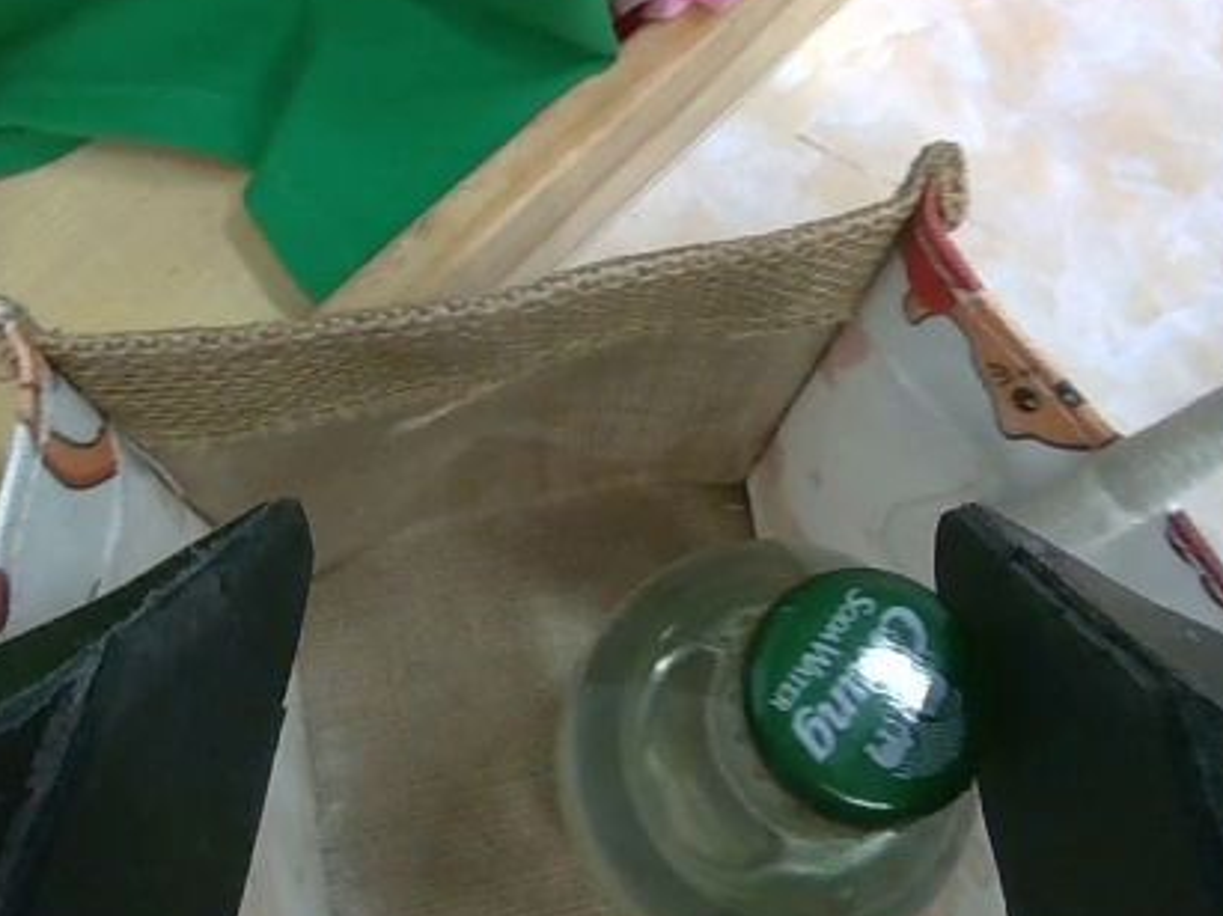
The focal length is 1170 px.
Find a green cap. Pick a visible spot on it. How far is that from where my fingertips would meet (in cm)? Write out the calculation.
Where the fingertips would meet: pixel (623, 535), depth: about 14.9 cm
Green cap: pixel (855, 688), depth: about 11.9 cm
Ahead = object depth - fingertip depth = 11.9 - 14.9 = -3.0 cm
Right of the fingertips: about 2.3 cm
Down from the fingertips: about 1.2 cm
Straight-line distance = sqrt(ahead^2 + right^2 + down^2) = sqrt((-3.0)^2 + 2.3^2 + 1.2^2) = 4.0 cm
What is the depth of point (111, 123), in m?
0.304
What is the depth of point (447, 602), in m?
0.284
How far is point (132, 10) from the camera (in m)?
0.305
